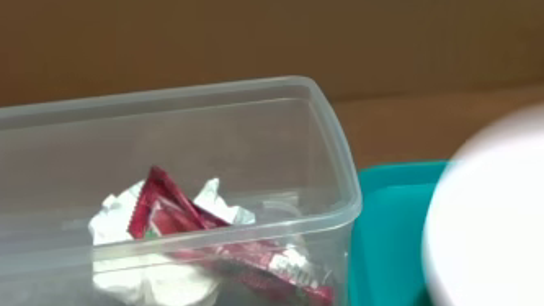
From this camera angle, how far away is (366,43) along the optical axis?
0.591 m

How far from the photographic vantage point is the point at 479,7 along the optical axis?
1.874 feet

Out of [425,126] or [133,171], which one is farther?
[425,126]

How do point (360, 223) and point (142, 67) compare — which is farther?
point (142, 67)

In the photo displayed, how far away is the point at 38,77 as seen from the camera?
2.021 ft

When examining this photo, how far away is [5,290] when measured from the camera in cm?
24.7

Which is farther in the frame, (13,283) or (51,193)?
(51,193)

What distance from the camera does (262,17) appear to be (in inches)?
22.75

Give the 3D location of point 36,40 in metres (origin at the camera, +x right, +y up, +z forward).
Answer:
(-0.254, 0.122, 0.594)

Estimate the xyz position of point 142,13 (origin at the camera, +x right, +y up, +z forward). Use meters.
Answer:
(-0.136, 0.148, 0.578)

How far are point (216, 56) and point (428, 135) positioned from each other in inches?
9.77

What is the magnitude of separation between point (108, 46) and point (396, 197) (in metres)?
0.361

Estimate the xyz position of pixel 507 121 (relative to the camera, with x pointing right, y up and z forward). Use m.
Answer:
(0.246, 0.033, 0.537)

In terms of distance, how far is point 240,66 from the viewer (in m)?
0.606

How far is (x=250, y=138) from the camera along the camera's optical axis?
0.412m

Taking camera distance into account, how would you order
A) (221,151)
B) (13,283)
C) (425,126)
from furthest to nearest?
(425,126) → (221,151) → (13,283)

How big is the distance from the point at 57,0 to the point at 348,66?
0.319 m

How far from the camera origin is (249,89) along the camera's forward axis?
1.287 feet

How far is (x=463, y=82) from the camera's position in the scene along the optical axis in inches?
24.22

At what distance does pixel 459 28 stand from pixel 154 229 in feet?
1.391

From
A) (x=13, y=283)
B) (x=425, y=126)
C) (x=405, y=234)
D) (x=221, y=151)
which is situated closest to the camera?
(x=13, y=283)

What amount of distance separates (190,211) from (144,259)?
0.083 meters
